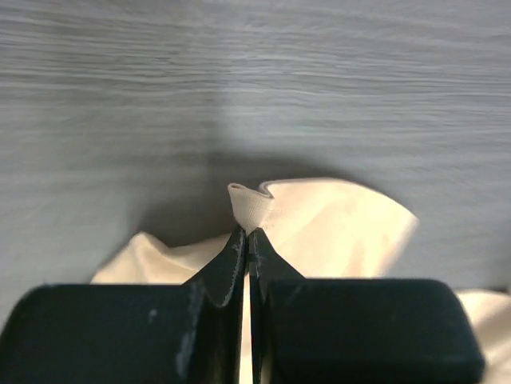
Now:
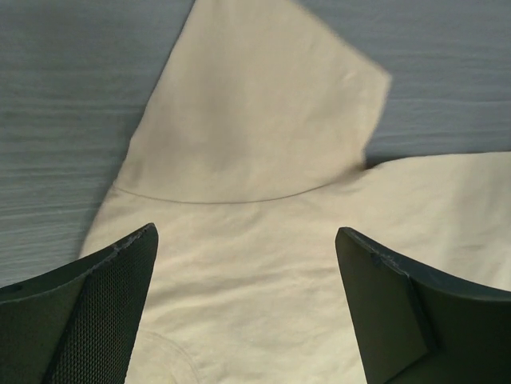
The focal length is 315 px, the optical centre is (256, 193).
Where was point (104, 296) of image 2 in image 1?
on the gripper
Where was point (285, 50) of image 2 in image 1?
out of view
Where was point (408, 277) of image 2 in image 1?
on the gripper
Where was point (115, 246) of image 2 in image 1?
on the gripper
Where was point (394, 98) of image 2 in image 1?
out of view
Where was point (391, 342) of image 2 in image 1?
on the gripper
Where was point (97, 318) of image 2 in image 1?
on the gripper
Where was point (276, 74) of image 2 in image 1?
out of view
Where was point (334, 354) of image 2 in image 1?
hidden
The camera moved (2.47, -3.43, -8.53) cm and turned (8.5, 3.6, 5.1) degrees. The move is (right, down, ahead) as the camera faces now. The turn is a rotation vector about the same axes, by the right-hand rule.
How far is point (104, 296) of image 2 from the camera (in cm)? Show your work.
Same point in image 1: it moves with the camera, so can't triangulate
Depth by eye ≈ 9.4 cm
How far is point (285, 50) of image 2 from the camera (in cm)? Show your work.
Same point in image 1: out of view, so can't triangulate
Depth by eye ≈ 26.1 cm
